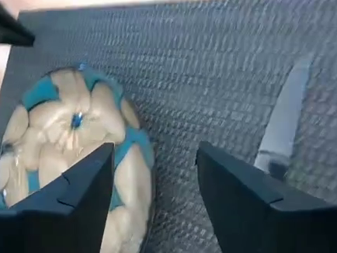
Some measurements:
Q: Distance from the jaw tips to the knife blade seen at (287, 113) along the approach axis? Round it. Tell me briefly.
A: Around 6 cm to go.
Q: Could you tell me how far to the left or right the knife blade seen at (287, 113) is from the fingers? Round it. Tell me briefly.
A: 9 cm to the right.
